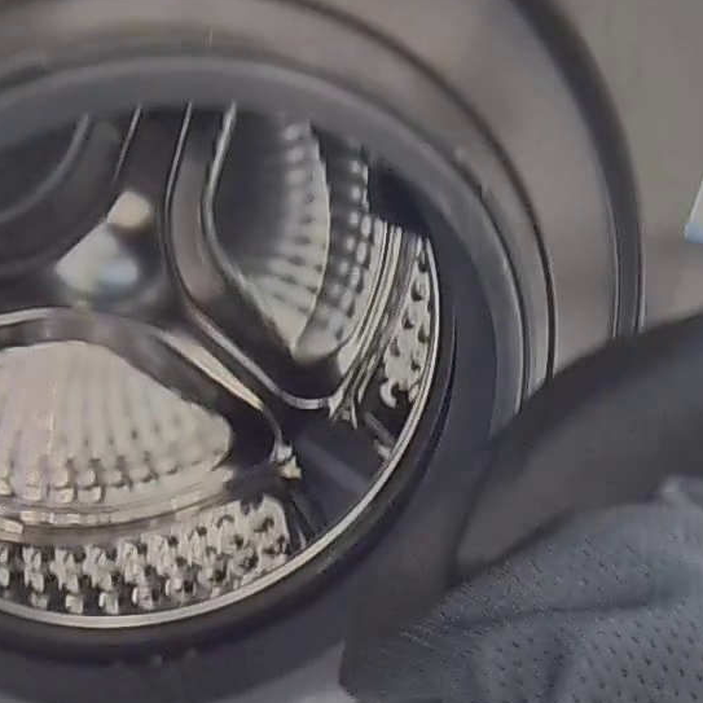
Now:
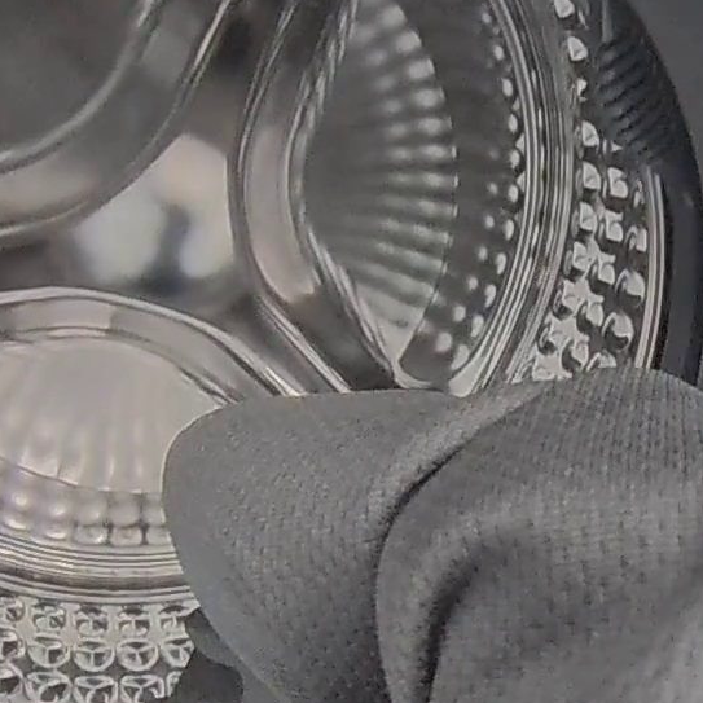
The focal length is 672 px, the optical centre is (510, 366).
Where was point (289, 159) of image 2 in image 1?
[192, 207]
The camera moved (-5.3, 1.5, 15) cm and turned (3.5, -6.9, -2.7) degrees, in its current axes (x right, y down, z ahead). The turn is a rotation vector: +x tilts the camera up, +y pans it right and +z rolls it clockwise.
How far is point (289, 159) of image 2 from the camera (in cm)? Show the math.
Match in image 1: (192, 207)
Lens distortion: too large to triangulate
Depth ≈ 35.7 cm
